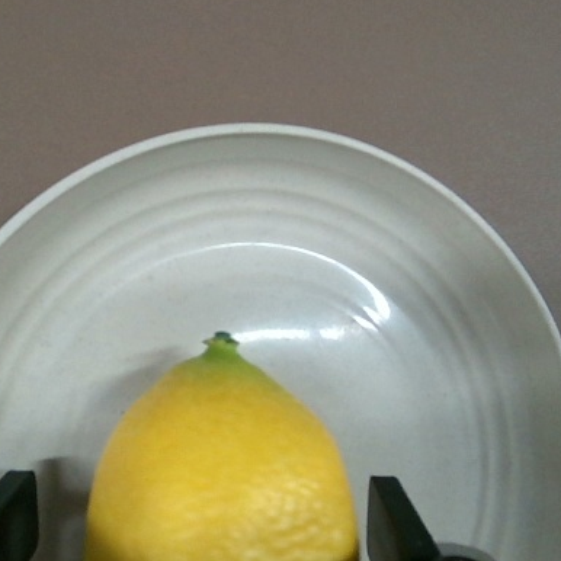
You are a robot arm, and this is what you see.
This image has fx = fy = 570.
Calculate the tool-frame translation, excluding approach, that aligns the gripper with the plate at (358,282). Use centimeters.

4.8 cm to the right, 6.3 cm up

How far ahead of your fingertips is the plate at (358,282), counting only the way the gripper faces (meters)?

~0.018 m

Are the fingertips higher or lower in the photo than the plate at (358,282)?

lower

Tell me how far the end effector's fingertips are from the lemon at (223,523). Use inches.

~2.3 in

